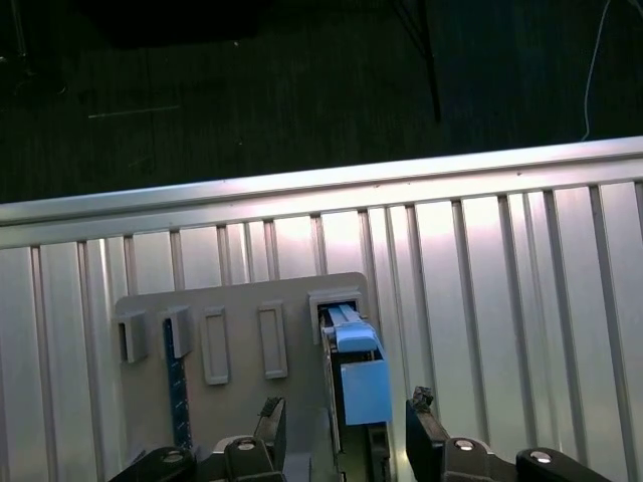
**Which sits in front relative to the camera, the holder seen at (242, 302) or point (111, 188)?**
The holder seen at (242, 302).

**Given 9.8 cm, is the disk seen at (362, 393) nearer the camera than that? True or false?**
False.

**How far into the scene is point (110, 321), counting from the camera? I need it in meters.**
0.327 m.

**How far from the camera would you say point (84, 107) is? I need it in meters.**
1.159 m.

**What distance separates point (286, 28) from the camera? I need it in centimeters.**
117.3 cm.

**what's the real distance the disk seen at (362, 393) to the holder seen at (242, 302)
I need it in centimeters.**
17.0 cm.

